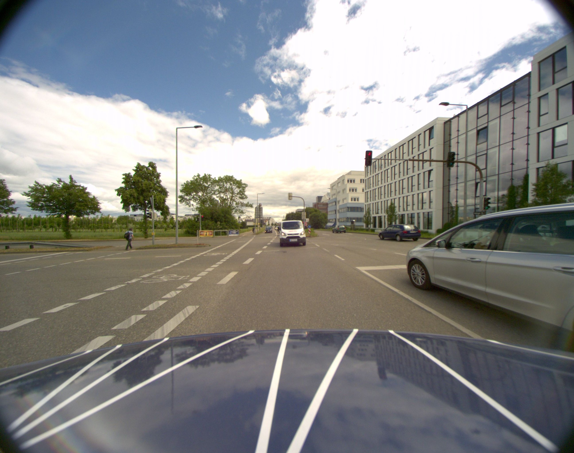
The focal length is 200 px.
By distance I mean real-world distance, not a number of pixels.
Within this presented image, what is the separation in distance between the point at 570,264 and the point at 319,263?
257 inches

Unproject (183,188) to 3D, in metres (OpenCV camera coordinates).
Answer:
(-19.56, -7.65, 37.84)

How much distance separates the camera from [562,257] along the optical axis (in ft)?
9.79

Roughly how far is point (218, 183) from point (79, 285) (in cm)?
3829

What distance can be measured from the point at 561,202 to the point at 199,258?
2679cm

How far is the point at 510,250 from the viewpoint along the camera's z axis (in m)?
2.88

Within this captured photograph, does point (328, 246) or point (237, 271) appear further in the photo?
point (328, 246)

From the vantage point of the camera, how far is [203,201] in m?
41.0

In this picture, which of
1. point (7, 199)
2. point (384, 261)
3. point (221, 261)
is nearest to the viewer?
point (384, 261)

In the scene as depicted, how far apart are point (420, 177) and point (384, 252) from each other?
3312 cm

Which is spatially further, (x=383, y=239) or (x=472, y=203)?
(x=472, y=203)

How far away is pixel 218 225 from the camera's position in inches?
1425

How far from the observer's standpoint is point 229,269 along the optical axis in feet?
26.8

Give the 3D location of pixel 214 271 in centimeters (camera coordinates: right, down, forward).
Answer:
(-285, 166, 780)

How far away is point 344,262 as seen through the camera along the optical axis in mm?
8594

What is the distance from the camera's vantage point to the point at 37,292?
6.06 metres

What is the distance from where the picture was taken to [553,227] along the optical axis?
2.45 m

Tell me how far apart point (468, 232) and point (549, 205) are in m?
20.7

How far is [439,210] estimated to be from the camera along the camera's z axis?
32.5m

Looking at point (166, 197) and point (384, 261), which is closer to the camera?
point (384, 261)

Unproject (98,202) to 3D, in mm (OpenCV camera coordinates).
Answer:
(-27175, -3762, 28869)

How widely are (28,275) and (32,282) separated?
227cm

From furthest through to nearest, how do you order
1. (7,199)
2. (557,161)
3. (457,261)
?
(7,199)
(557,161)
(457,261)
